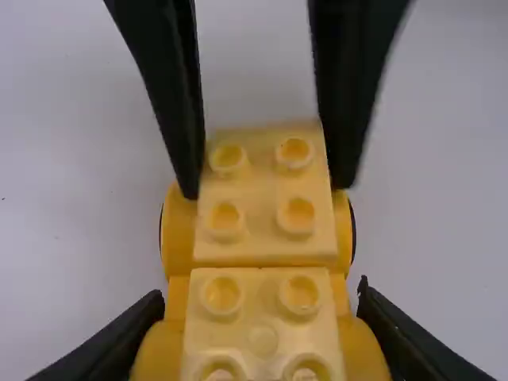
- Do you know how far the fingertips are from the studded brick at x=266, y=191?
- 40 mm
